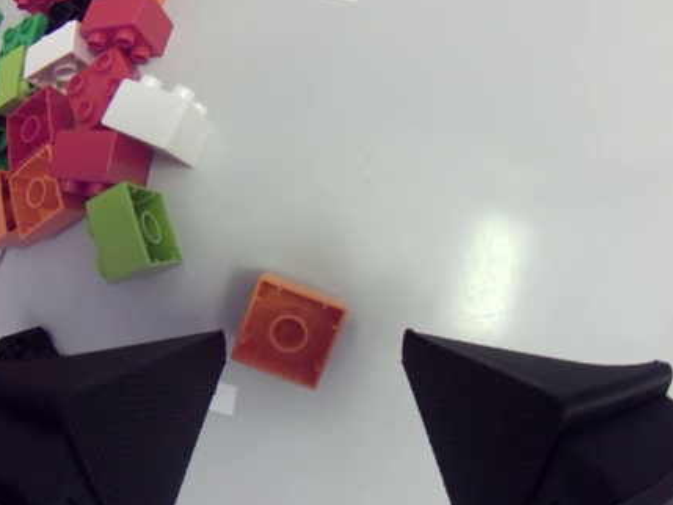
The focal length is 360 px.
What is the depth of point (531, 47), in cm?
13.7
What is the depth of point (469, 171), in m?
0.138
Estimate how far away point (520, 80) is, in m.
0.137
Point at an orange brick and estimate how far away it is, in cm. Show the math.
Location: (289, 328)
Opposite edges: (244, 313), (331, 347)
Size in pixels = √((331 − 244)² + (347 − 313)²) = 93 px
Actual size ≈ 3.2 cm
Depth = focal length × actual size / size in pixels = 360 × 3.2 / 93 = 12.4 cm
